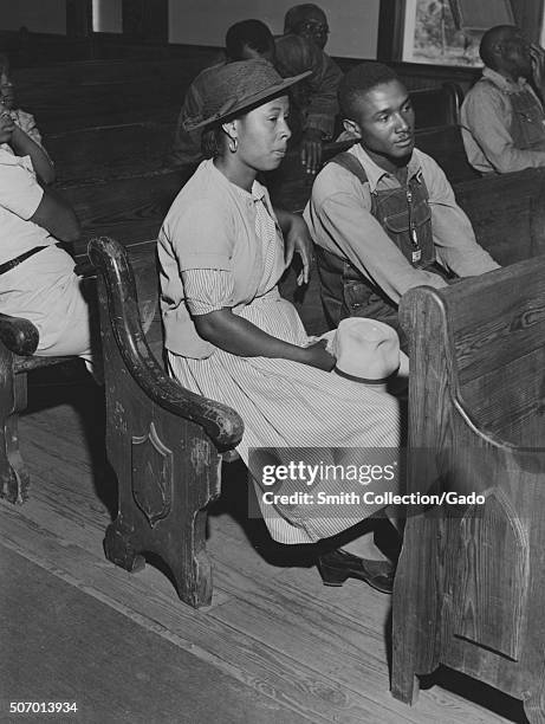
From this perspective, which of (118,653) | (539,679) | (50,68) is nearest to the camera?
(539,679)

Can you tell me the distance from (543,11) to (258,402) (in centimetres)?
483

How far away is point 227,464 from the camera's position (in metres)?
3.79

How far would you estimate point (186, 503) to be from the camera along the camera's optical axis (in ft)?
9.56

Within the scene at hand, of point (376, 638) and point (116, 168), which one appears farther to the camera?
point (116, 168)

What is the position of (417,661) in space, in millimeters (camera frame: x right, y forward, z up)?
(323, 2459, -666)

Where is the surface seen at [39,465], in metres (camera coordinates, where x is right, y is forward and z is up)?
(-0.81, 3.84, -0.36)

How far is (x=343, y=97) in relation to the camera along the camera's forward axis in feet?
11.0

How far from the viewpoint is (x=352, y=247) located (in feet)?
10.6

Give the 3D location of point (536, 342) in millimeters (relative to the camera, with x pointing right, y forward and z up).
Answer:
(608, 2553, 45)

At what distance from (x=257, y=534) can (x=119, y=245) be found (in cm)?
101

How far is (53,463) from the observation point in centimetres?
387

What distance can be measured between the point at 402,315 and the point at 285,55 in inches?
159

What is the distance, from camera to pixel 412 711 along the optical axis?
252 centimetres

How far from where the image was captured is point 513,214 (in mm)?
4191

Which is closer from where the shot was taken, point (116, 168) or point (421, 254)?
point (421, 254)

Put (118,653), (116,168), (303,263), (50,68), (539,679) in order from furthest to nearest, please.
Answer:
1. (50,68)
2. (116,168)
3. (303,263)
4. (118,653)
5. (539,679)

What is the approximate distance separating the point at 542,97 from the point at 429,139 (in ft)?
3.74

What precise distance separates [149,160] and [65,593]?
2.67 metres

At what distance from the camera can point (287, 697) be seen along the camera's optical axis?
8.41 feet

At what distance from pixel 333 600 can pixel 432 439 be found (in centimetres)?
85

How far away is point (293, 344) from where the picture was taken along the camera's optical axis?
2979mm

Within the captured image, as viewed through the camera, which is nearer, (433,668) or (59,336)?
(433,668)
